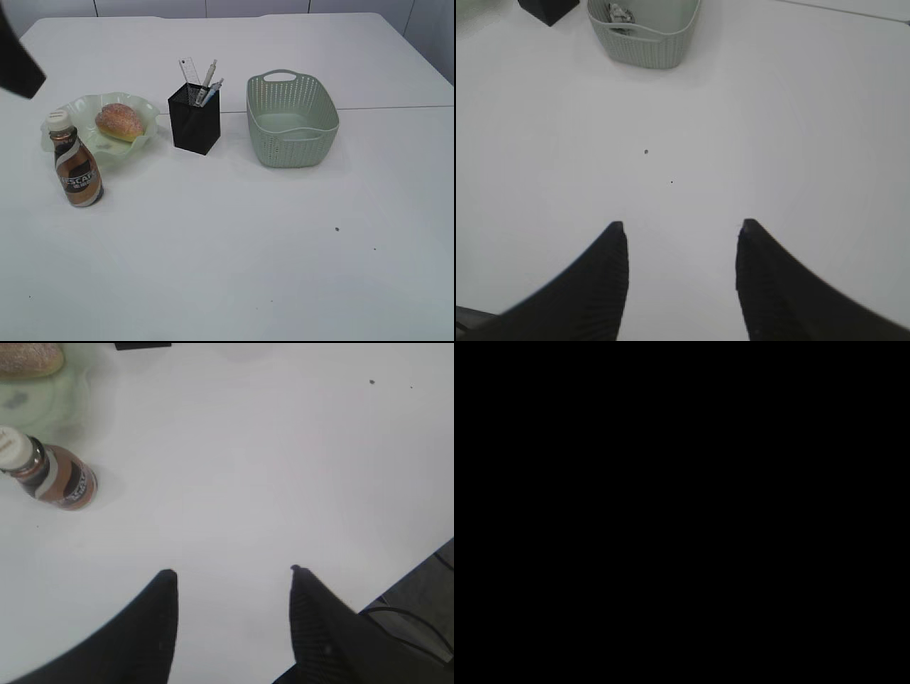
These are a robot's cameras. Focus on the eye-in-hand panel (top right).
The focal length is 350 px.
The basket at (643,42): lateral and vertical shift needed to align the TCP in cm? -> Left: 4 centimetres, up: 2 centimetres
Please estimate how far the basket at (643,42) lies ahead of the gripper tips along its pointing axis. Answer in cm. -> Roughly 40 centimetres
